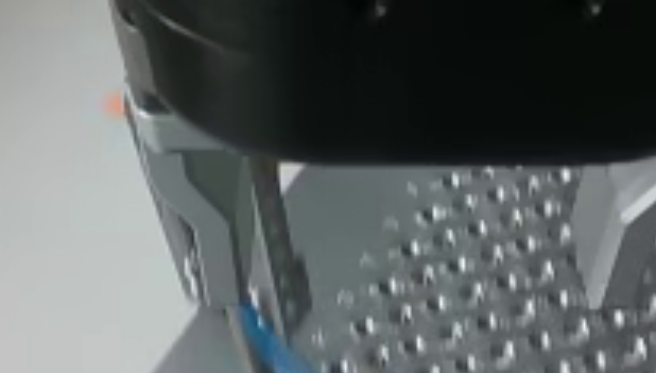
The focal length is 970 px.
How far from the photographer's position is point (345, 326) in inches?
13.93

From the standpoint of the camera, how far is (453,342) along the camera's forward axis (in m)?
0.35

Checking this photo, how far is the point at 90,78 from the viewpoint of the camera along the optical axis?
5.079ft

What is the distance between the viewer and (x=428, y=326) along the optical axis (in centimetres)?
35.0

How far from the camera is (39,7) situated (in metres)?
1.69

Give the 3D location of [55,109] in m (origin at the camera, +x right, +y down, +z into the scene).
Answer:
(-0.416, -0.116, 1.500)

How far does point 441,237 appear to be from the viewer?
14.92 inches

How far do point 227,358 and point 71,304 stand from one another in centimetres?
92.2

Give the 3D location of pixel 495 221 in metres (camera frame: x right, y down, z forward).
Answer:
(0.066, 0.014, 0.381)

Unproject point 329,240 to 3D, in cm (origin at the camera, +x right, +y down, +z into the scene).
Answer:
(0.1, 2.2, 38.3)

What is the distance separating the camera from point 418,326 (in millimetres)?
350

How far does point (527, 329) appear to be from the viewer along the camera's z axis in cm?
34.4

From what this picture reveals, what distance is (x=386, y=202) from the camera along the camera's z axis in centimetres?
39.5
